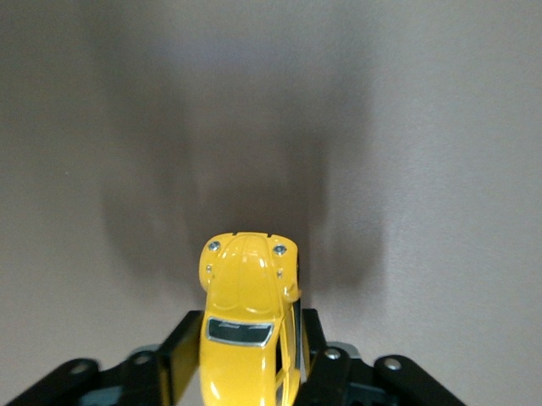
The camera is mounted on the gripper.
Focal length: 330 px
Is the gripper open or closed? The gripper is closed around an object it is holding.
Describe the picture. A yellow toy car sits between the black jaws of a gripper, with a plain grey surface and soft shadows behind it.
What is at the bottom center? A yellow toy car
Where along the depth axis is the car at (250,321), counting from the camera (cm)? 12.8 cm.
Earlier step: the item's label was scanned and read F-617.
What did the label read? The label read F-617.
